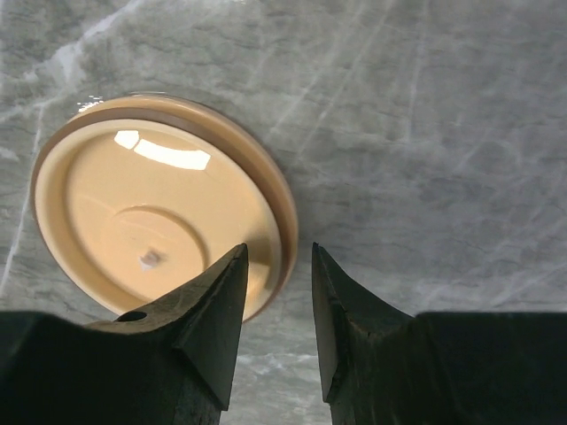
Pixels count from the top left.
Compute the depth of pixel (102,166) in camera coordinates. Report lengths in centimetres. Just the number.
13.8

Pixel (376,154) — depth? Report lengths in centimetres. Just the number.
13.3

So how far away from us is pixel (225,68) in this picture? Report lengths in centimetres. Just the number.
12.4

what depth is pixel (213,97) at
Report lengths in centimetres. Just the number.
13.0

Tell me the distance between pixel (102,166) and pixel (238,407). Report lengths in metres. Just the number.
0.175

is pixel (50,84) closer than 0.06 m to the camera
No.

